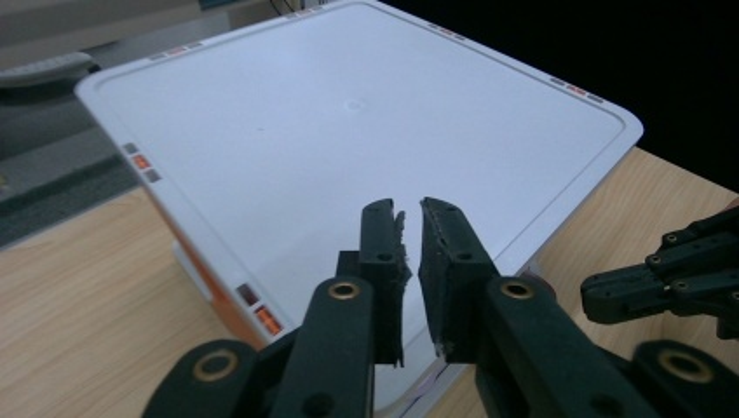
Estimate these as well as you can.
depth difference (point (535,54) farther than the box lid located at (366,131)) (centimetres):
62.2
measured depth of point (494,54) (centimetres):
27.7
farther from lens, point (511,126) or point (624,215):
point (624,215)
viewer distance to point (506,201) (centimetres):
17.9
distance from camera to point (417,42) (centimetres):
28.6
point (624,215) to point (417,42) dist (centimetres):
30.4
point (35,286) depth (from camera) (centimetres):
32.0
